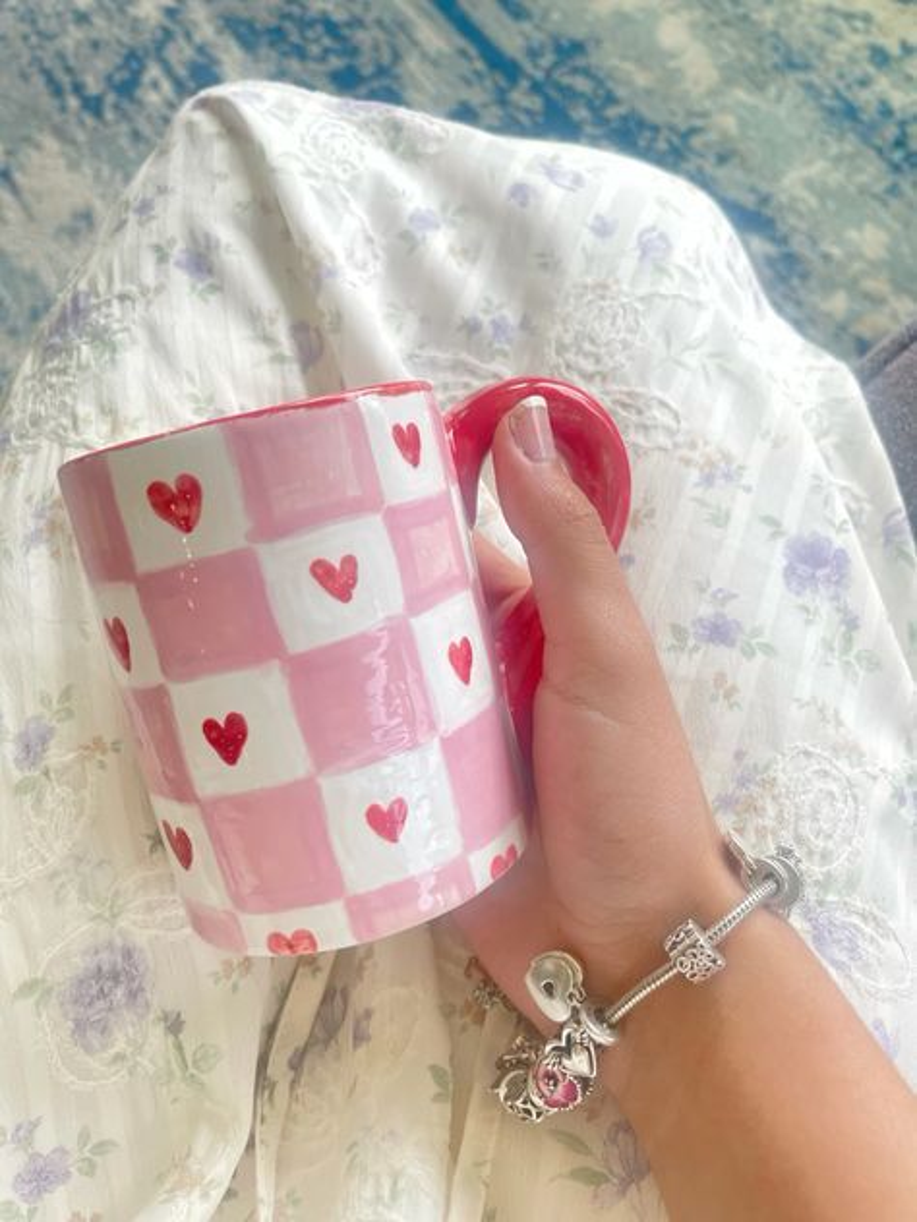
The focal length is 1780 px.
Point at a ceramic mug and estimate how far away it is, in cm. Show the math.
Pixel: (324, 654)
Endpoints: (308, 952), (331, 395)
Apparent span = √((331 − 308)² + (952 − 395)²) = 557 px
True span ≈ 9.6 cm
Distance from the camera = focal length × true span ÷ apparent span = 1780 × 9.6 ÷ 557 = 30.7 cm
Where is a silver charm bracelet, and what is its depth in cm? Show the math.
Pixel: (596, 1023)
Endpoints: (496, 1093), (798, 857)
Apparent span = √((798 − 496)² + (1093 − 857)²) = 383 px
True span ≈ 7.5 cm
Distance from the camera = focal length × true span ÷ apparent span = 1780 × 7.5 ÷ 383 = 34.9 cm
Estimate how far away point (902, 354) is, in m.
0.442
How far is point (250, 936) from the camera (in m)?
0.319
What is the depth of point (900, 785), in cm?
37.6
